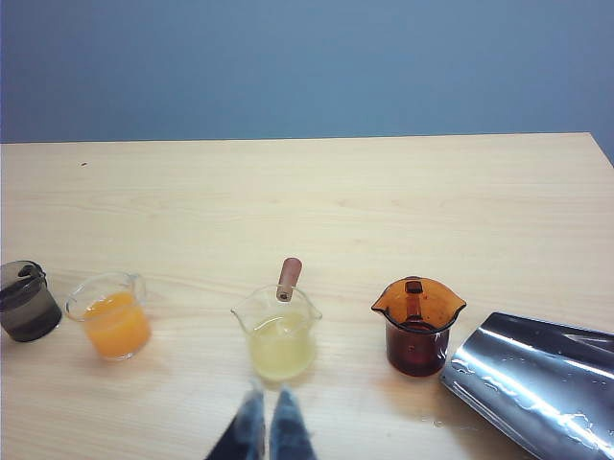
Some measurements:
more distant of point (544, 49) / point (471, 433): point (544, 49)
est. distance point (366, 429) to point (471, 433) (centimetres): 7.5
point (381, 174) to point (544, 49) straight line (centimetres): 28.2
point (381, 174) depth from viewpoint (centimetres): 62.2
